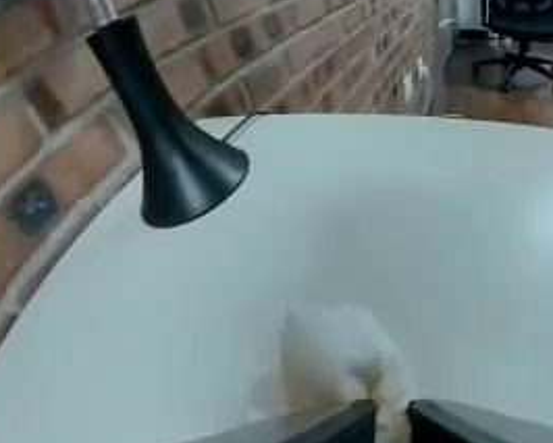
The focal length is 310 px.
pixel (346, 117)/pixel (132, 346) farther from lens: Pixel (346, 117).
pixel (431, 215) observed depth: 6.5 inches.
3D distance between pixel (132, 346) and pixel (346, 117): 9.6 inches.
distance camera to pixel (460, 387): 3.9 inches.
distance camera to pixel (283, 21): 19.1 inches.
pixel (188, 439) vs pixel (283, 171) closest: Pixel (188, 439).
